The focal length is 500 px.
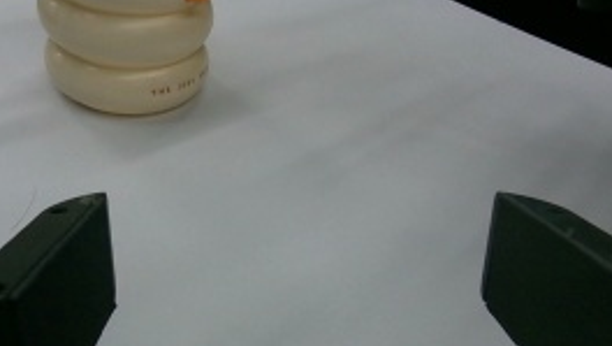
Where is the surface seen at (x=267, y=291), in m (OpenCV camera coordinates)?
(-0.018, 0.054, 0.226)

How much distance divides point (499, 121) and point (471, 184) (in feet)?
0.305

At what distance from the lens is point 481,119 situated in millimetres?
393

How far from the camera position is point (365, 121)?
0.356 meters

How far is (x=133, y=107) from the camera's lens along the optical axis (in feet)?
0.961

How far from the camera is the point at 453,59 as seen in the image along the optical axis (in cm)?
46.8

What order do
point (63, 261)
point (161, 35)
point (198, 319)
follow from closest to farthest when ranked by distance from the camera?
point (63, 261) → point (198, 319) → point (161, 35)

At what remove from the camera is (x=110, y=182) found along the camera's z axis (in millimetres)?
257

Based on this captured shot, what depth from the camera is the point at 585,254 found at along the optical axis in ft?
0.264

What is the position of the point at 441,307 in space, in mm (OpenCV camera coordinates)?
(63, 64, 242)

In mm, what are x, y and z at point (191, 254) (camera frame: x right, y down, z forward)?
(-54, 38, 232)

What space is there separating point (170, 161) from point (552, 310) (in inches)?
9.00

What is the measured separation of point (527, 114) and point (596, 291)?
36.4 centimetres

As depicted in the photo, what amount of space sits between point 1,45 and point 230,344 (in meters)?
0.278

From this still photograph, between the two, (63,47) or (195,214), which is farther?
(63,47)

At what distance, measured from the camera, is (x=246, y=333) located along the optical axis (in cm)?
20.7

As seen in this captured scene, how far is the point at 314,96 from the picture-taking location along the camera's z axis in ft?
1.208

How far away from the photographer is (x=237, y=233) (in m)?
0.249

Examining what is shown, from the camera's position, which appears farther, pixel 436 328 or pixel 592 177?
pixel 592 177

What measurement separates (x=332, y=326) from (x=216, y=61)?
234 mm

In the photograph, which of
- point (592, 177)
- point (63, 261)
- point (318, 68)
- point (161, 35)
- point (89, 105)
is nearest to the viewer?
point (63, 261)

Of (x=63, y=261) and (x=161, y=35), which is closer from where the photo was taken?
(x=63, y=261)

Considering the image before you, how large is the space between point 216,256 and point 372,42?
0.293 metres
